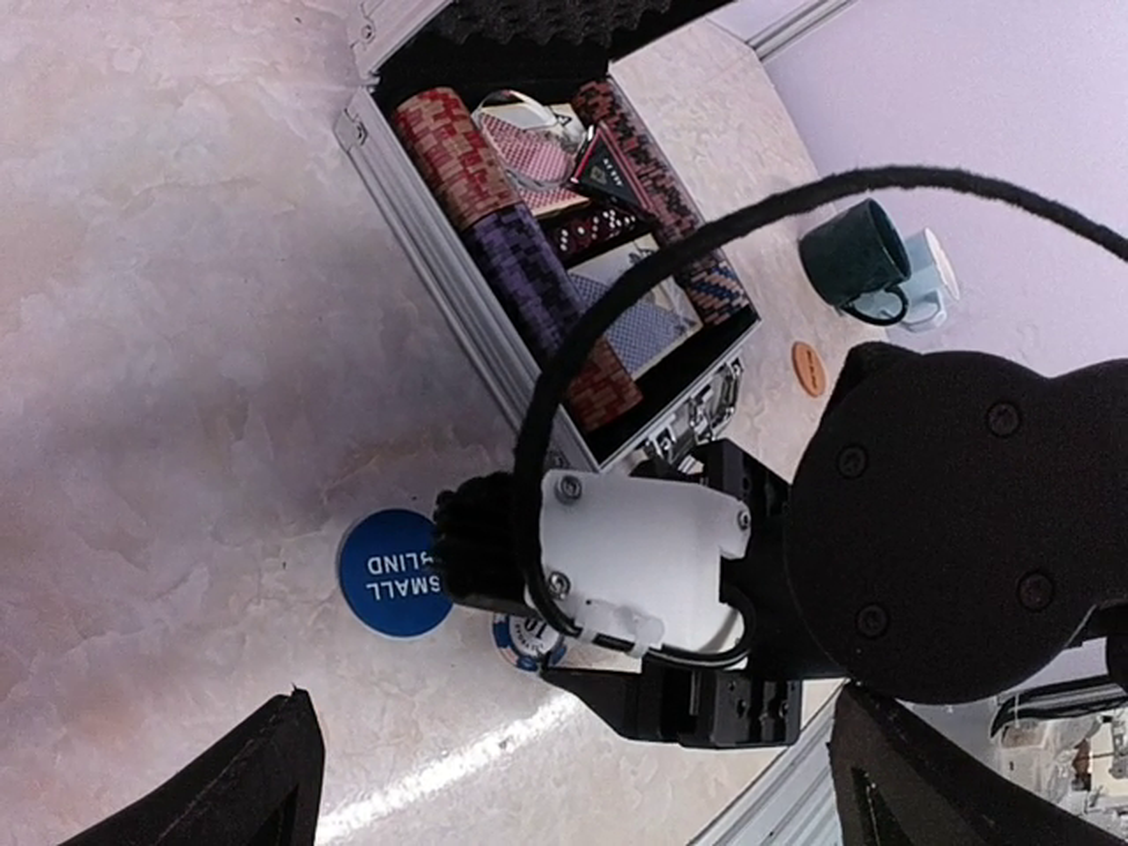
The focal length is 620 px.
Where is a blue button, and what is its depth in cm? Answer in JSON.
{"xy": [390, 580], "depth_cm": 22.0}
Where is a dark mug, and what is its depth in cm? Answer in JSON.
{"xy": [855, 256], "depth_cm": 52.2}
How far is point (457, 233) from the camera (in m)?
0.260
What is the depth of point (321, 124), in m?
0.258
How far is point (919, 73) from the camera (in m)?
0.638
